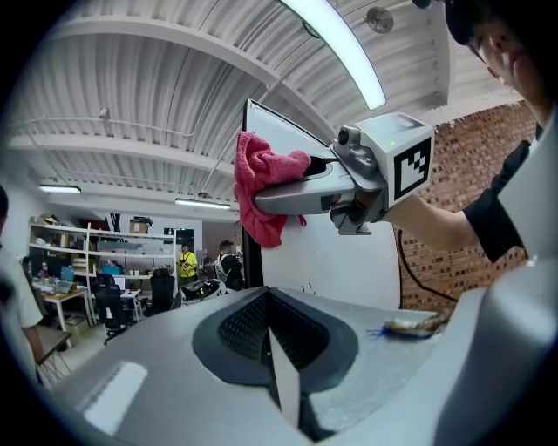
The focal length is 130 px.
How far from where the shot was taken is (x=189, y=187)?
93.44 inches

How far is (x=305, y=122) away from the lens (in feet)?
4.501

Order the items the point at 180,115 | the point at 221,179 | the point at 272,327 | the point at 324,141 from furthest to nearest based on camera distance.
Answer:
the point at 221,179 → the point at 324,141 → the point at 180,115 → the point at 272,327

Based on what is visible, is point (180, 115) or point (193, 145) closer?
point (180, 115)

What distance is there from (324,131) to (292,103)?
1.889 feet

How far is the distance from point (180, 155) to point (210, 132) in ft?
1.831

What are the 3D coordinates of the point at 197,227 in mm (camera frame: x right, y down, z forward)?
(-2249, 150, 3208)

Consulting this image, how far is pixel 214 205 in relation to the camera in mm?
2434

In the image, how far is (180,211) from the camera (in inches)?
106.92

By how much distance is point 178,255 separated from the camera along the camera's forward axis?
2.771 metres

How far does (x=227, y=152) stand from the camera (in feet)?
5.714

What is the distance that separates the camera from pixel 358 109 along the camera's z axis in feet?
3.769

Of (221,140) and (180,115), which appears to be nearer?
(180,115)

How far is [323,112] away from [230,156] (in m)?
1.435

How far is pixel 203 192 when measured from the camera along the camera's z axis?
2057mm

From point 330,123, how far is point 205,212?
3308 millimetres

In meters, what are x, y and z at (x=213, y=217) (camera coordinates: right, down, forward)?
(-1.796, -0.131, 3.272)

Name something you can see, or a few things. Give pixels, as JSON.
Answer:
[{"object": "cloth", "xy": [261, 185]}]
